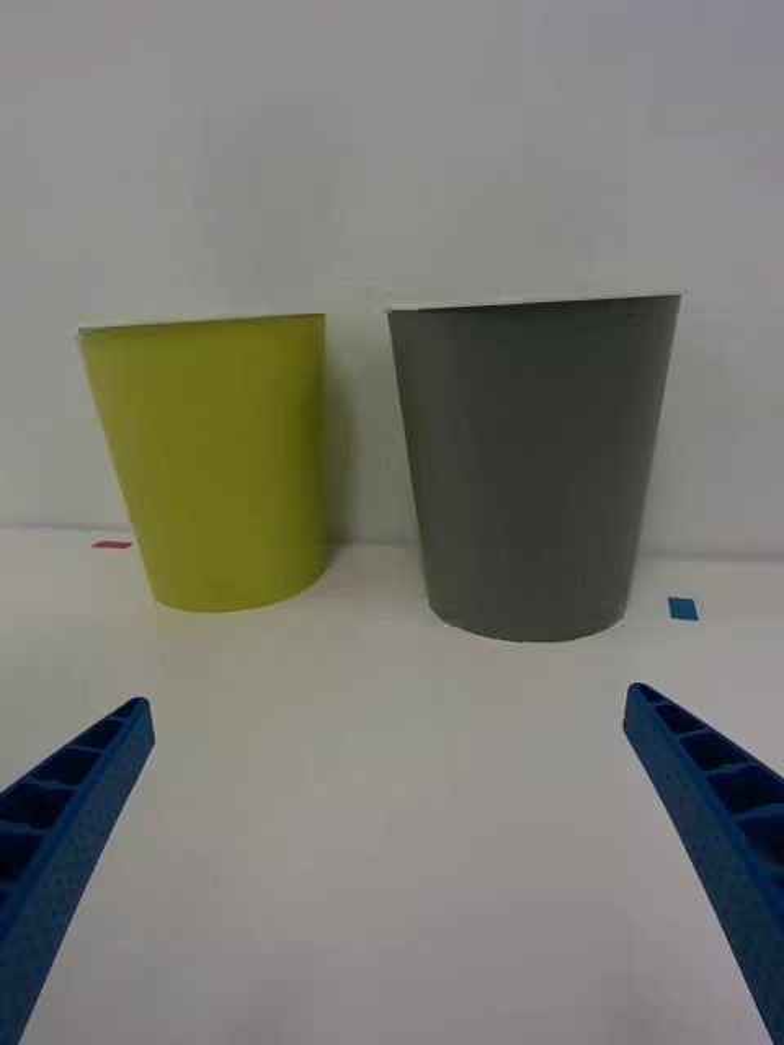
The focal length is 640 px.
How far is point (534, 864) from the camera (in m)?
0.271
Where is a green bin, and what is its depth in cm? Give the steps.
Location: (213, 466)
Edge pixels: (114, 472), (323, 459)
Span in the image = sqrt((323 - 114)^2 + (472 - 459)^2) = 209 px
Actual span: about 16.7 cm
Distance = focal length * actual span / span in the image = 640 * 16.7 / 209 = 51.1 cm
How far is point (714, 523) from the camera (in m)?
0.573
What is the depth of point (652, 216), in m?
0.498
